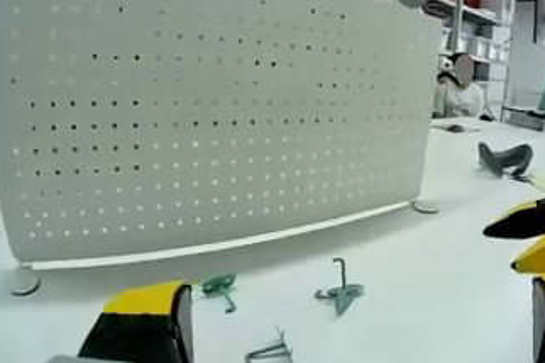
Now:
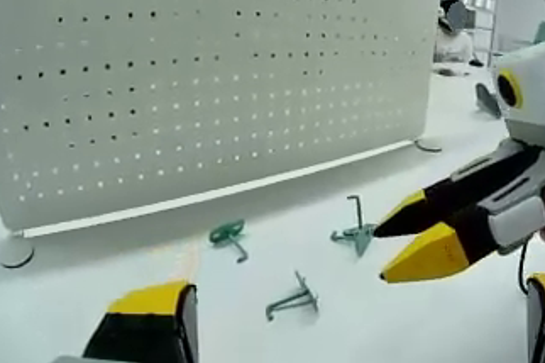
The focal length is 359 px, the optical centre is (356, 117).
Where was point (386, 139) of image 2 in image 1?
[380, 201]
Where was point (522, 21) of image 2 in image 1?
[532, 73]
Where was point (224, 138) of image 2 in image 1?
[222, 196]
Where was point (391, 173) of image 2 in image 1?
[377, 237]
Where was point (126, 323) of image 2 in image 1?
on the gripper
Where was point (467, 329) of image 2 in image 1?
out of view
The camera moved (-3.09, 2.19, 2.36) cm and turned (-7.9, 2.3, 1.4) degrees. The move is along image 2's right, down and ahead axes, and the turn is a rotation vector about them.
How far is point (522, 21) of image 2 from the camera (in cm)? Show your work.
Same point in image 1: (532, 73)
Lens distortion: too large to triangulate
Estimated depth ≈ 484.8 cm
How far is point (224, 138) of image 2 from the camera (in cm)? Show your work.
Same point in image 1: (222, 196)
Lens distortion: too large to triangulate
Estimated depth ≈ 42.3 cm
